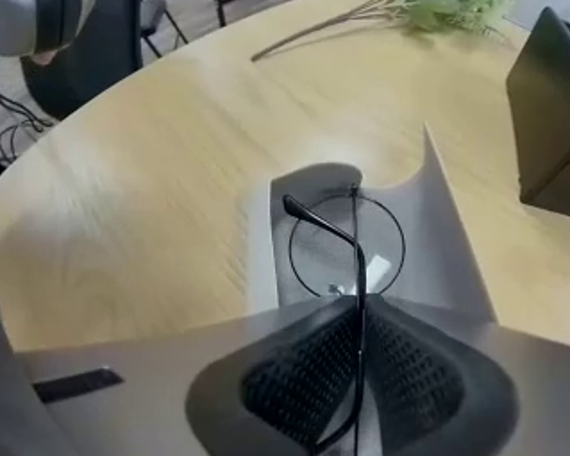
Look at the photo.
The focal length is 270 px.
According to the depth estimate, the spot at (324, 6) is 270 mm from the camera.
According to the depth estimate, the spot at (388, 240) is 142 mm from the camera.
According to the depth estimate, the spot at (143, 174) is 192 mm from the camera.
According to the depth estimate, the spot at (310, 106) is 196 mm from the camera.
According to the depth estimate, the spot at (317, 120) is 188 mm from the camera.
